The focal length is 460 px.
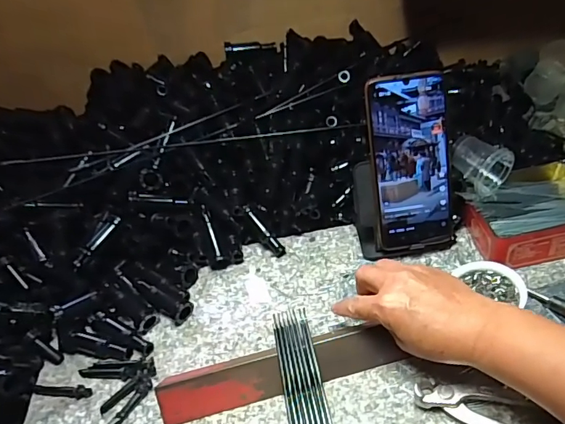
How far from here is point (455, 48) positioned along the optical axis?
706 millimetres

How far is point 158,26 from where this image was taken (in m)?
0.650

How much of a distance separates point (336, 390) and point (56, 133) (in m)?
0.484

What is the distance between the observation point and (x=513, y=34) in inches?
26.41

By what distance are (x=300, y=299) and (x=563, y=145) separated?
411mm

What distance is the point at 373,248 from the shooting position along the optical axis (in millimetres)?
491

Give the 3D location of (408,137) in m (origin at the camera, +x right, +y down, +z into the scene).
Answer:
(0.125, -0.071, 0.446)

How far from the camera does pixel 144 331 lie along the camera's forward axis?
48.1cm

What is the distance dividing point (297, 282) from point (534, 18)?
1.684 ft

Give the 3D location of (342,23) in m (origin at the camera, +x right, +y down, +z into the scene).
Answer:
(0.087, -0.249, 0.652)

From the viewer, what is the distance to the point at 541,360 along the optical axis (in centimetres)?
26.7

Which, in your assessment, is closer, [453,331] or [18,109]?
[453,331]

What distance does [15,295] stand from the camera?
1.682 feet

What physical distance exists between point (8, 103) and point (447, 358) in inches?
25.93

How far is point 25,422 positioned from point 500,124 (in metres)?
0.619

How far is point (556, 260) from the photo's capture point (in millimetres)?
437

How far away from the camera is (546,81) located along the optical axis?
61.7cm

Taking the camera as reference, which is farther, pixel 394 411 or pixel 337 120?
pixel 337 120

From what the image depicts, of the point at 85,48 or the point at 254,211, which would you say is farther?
the point at 85,48

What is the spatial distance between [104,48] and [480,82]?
19.86 inches

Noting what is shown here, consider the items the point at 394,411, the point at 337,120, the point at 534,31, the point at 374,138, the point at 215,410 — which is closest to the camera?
the point at 394,411

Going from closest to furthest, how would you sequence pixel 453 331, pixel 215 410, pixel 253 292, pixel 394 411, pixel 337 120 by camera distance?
1. pixel 453 331
2. pixel 394 411
3. pixel 215 410
4. pixel 253 292
5. pixel 337 120

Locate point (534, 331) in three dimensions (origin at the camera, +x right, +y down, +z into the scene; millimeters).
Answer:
(171, 80, 281)
